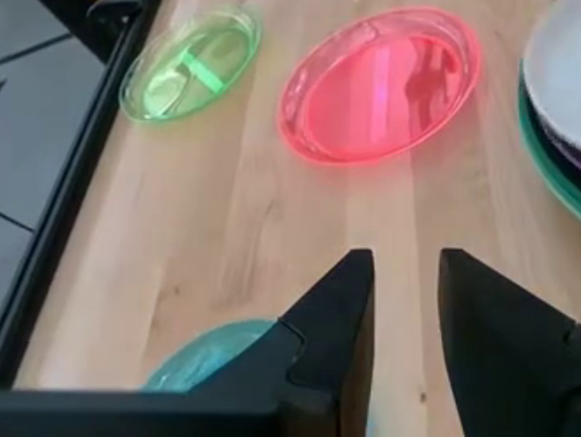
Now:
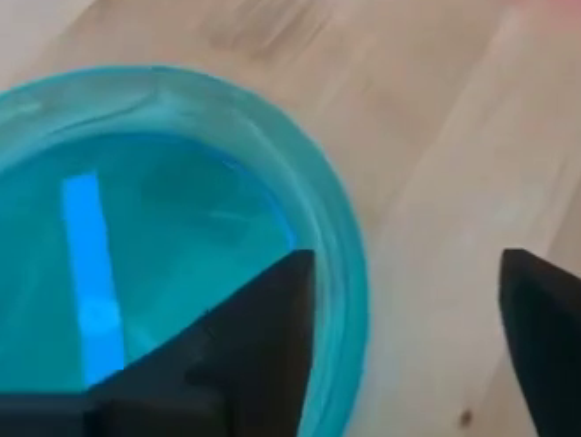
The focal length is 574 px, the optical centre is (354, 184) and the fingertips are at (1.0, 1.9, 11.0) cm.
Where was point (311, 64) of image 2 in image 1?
[271, 287]
